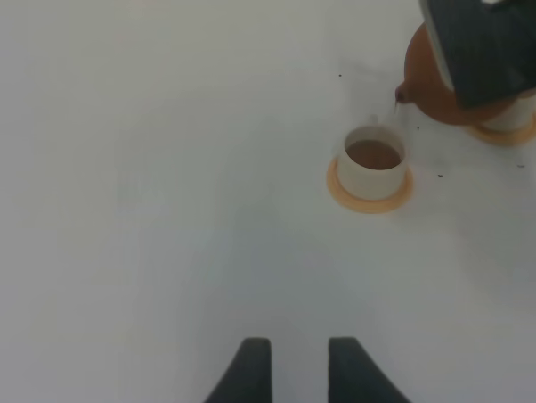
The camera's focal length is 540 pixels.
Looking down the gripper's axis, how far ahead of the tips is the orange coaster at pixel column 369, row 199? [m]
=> around 0.263 m
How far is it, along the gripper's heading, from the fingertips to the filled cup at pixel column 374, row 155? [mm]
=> around 276 mm
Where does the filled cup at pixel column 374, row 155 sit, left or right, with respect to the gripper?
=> right
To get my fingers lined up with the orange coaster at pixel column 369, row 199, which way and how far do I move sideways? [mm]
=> right 56 mm
